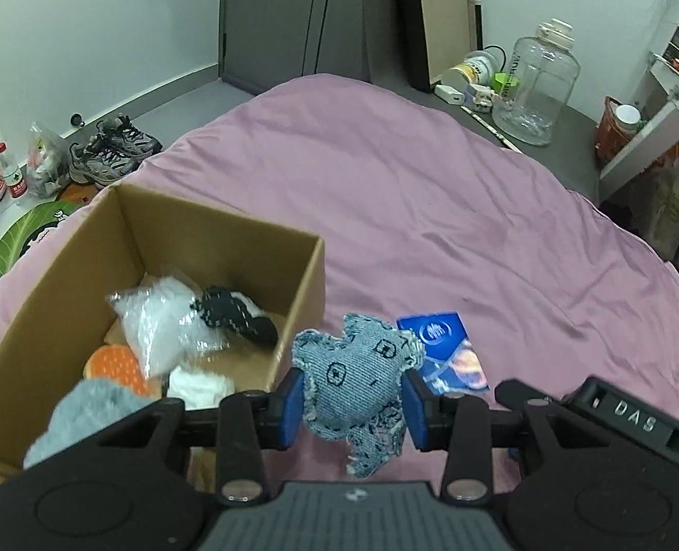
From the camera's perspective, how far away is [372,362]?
0.490 ft

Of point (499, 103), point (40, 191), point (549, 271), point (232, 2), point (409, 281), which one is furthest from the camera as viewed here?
point (232, 2)

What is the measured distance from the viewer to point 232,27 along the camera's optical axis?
4.021ft

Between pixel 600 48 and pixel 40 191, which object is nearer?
pixel 600 48

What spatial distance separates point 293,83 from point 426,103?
0.787 ft

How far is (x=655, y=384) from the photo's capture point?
269mm

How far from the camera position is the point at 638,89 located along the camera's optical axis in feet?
1.918

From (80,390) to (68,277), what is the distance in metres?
0.080

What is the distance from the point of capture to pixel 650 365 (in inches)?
11.17

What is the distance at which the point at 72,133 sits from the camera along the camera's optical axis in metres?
0.975

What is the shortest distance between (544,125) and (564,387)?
47.5 centimetres

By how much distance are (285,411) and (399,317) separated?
20.4cm

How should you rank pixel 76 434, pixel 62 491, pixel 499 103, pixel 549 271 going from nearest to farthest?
pixel 62 491 < pixel 76 434 < pixel 549 271 < pixel 499 103

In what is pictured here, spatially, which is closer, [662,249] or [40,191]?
[662,249]

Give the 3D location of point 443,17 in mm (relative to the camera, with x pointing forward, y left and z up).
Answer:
(625, -202, 520)

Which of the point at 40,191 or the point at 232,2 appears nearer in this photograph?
the point at 40,191

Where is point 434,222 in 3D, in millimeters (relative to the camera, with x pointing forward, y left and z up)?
(364, -92, 52)

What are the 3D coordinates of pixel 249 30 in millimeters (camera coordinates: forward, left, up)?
(1192, 344, 912)

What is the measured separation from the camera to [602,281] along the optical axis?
33.9 cm

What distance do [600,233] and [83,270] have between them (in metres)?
0.516

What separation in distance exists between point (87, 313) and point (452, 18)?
82.6 cm

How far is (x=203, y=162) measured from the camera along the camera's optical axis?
37.4 cm

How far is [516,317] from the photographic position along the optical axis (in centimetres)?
30.6
